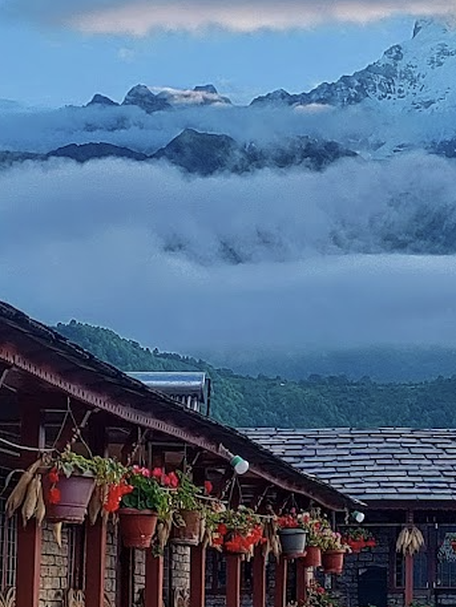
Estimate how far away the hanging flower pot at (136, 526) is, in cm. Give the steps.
Opposite edges: (138, 509), (138, 550)
Actual size ≈ 27.9 cm
Size in pixels = 550 − 509 = 41 px
Focal length ≈ 1500 px
Depth = focal length × actual size / size in pixels = 1500 × 27.9 / 41 = 1020.7 cm
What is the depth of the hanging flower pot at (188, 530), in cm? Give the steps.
Opposite edges: (188, 509), (188, 546)
Actual size ≈ 28.1 cm
Size in pixels = 546 − 509 = 37 px
Depth = focal length × actual size / size in pixels = 1500 × 28.1 / 37 = 1139.2 cm
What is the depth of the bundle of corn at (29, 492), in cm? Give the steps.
Opposite edges: (40, 461), (36, 524)
Actual size ≈ 33.6 cm
Size in pixels = √((40 − 36)² + (524 − 461)²) = 63 px
Depth = focal length × actual size / size in pixels = 1500 × 33.6 / 63 = 800.0 cm
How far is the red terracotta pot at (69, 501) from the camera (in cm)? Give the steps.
Opposite edges: (70, 475), (70, 524)
Actual size ≈ 27.2 cm
Size in pixels = 524 − 475 = 49 px
Depth = focal length × actual size / size in pixels = 1500 × 27.2 / 49 = 832.7 cm
